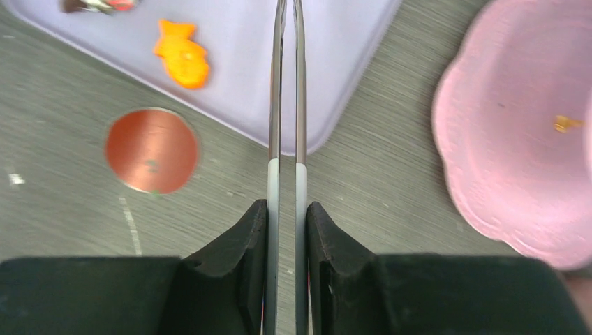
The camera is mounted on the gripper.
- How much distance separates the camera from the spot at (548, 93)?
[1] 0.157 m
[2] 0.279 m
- [2]
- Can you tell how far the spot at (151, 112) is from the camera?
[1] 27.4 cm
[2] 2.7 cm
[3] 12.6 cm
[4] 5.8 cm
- [1]
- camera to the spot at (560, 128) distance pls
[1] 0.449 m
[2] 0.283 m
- [2]
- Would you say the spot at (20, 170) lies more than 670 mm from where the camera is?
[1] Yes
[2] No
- [2]
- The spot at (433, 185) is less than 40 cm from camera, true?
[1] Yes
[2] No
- [1]
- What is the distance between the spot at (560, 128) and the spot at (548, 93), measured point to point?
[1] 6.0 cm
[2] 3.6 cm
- [2]
